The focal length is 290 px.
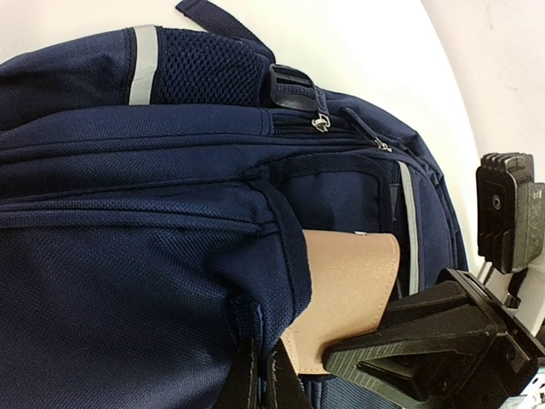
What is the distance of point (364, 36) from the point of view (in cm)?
29.4

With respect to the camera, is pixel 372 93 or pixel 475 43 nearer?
pixel 372 93

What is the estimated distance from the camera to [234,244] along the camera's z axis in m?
0.100

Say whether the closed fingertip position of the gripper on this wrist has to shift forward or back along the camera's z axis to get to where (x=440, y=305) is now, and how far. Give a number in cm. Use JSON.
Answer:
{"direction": "forward", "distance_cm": 2.4}

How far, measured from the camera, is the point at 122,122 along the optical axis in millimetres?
101

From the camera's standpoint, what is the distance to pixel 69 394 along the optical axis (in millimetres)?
71

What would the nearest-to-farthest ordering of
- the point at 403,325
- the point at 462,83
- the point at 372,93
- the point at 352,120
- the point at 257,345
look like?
the point at 257,345, the point at 403,325, the point at 352,120, the point at 372,93, the point at 462,83

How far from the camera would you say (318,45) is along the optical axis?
0.829 ft

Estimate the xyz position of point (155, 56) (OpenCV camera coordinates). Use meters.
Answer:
(-0.048, -0.062, 0.110)

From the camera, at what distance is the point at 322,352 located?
0.111 metres

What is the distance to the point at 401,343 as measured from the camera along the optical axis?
0.101 m

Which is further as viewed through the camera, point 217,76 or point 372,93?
point 372,93

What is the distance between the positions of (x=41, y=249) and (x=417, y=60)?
0.469 m

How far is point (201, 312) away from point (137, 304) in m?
0.023

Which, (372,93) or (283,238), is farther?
(372,93)

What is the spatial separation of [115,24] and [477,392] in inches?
11.91

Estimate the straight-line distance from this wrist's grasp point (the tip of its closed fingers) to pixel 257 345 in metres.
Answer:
0.010

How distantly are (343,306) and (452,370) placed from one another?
70mm

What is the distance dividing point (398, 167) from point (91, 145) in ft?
0.560

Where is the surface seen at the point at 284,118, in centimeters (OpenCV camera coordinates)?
(1.0, -4.3, 14.9)

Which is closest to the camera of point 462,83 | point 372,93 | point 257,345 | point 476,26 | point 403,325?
point 257,345

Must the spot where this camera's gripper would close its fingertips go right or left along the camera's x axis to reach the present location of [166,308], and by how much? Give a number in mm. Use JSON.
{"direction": "left", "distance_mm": 34}

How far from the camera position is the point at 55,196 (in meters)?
0.087

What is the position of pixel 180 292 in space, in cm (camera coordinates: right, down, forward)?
(-2.9, 3.2, 9.3)

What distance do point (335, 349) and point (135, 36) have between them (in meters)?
0.160

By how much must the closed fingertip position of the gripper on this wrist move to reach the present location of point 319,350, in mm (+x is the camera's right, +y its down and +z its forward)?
(23, 13, 17)

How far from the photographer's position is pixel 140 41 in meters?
0.106
